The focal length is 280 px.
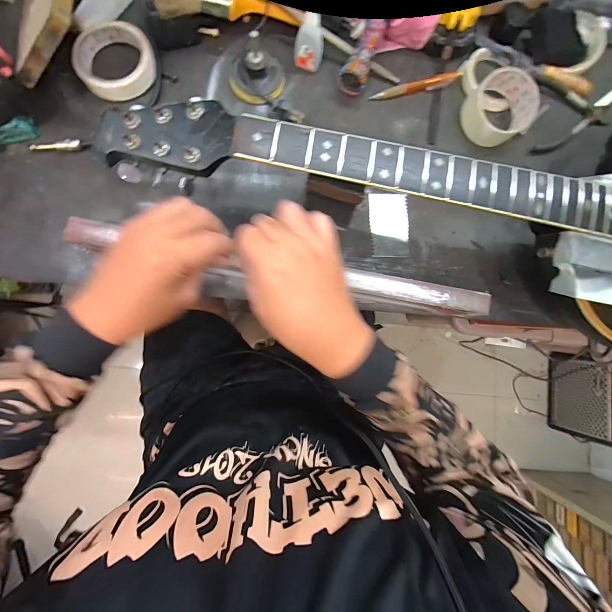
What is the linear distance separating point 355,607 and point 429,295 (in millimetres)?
276

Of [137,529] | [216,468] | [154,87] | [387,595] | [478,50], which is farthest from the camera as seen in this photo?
[478,50]

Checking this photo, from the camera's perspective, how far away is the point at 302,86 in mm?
396

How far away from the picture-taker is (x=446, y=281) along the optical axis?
382 mm

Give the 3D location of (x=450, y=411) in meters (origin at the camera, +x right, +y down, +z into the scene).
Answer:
(0.154, 0.112, 0.296)

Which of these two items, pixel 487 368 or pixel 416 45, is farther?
pixel 487 368

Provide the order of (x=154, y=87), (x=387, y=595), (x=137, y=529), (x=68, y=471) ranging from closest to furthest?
(x=387, y=595) → (x=137, y=529) → (x=154, y=87) → (x=68, y=471)

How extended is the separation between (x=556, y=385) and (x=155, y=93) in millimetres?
1560

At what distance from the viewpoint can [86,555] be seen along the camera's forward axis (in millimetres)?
195

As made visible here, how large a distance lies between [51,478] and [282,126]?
4.562 feet

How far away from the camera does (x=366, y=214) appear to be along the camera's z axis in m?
0.39

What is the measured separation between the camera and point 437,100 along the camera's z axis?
41.1 centimetres

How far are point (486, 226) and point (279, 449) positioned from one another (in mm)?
404

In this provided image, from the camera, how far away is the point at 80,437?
1.06 metres

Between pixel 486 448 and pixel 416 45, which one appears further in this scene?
pixel 416 45

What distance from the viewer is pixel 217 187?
365mm

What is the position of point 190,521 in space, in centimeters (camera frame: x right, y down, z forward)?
(-9.0, 16.7, 21.7)

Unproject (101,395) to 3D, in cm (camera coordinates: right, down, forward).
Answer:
(-83.2, 36.5, 113.5)

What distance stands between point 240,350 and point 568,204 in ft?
1.64

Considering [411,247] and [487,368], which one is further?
[487,368]

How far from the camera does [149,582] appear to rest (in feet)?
0.57

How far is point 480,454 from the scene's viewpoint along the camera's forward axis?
0.966ft

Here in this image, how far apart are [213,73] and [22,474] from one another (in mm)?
513
